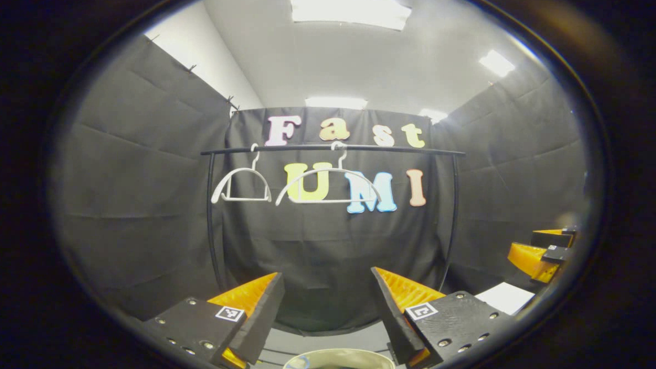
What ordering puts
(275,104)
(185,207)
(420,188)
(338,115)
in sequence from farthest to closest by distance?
(275,104) → (338,115) → (420,188) → (185,207)

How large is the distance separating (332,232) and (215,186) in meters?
0.87

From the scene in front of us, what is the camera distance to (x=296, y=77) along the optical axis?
232.8 centimetres

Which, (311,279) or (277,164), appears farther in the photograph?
(277,164)

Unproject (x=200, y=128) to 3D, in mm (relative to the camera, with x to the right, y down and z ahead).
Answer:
(-904, -452, 958)

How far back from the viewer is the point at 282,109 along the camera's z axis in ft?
4.52

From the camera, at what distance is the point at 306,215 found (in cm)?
103.2

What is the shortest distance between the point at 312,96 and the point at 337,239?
9.616ft

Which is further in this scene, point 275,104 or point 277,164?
point 275,104

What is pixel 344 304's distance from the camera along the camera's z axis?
0.90 m

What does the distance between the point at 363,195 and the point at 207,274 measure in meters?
1.20

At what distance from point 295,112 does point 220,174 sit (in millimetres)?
840

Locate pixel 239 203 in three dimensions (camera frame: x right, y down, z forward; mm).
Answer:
(-582, 139, 1053)

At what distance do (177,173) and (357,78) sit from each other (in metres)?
2.73

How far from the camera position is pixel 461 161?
3.532 ft

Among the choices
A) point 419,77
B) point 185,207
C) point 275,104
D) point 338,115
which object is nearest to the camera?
point 185,207

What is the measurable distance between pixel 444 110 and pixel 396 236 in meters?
3.05

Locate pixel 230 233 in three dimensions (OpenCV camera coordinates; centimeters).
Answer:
(-64.5, 37.2, 100.7)

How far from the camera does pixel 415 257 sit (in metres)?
1.01

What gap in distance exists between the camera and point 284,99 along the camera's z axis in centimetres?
296.0

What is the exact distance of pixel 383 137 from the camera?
1223 millimetres

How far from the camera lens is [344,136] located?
130.3 cm

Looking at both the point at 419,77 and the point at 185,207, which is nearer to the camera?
the point at 185,207
